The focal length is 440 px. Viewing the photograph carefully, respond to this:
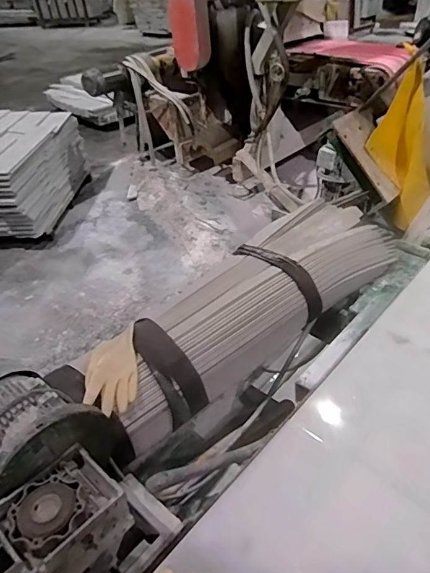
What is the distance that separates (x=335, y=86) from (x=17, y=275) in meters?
2.101

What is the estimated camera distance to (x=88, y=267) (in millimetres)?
2450

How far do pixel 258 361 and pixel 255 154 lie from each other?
2.009 metres

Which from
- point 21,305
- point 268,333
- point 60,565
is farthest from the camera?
point 21,305

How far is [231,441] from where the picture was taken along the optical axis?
0.990m

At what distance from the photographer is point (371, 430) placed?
697 millimetres

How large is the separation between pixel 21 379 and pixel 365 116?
123.1cm

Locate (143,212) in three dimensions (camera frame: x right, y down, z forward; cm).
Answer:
(-45.3, -47.3, 285.7)

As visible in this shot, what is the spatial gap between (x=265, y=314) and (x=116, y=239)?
1.808 metres

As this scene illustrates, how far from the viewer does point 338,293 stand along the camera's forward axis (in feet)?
3.762

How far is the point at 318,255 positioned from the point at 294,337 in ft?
0.732

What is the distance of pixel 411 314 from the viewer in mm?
918

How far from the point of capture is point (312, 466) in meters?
0.658

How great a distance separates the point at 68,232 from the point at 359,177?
1.893 metres

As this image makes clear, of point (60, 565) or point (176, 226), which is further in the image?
point (176, 226)

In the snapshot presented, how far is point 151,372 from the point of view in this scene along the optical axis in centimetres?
95.1

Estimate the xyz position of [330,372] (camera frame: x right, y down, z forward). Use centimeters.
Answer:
(21.6, 16.2, 82.2)

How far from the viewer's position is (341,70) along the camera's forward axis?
252.3cm

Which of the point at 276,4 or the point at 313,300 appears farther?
the point at 276,4

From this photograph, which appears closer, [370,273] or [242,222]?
[370,273]

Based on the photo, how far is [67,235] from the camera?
272.3 cm

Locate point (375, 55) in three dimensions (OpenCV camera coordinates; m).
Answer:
(0.917, -1.318, 2.474)

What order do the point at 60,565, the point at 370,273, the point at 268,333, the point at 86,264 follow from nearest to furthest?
the point at 60,565
the point at 268,333
the point at 370,273
the point at 86,264
